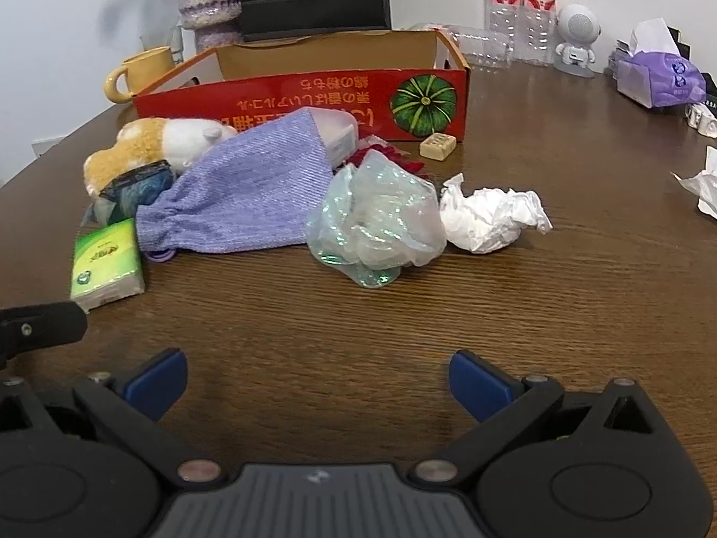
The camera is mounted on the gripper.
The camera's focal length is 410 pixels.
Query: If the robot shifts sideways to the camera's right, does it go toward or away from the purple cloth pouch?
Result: away from
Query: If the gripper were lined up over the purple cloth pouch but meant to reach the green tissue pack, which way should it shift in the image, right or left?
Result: left
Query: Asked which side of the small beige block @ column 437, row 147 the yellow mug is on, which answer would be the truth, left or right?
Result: left
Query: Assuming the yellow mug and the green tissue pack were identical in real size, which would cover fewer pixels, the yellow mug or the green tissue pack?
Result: the yellow mug
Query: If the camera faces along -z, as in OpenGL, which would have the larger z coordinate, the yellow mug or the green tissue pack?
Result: the green tissue pack
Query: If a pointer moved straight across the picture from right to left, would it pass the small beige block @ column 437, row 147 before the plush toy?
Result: yes
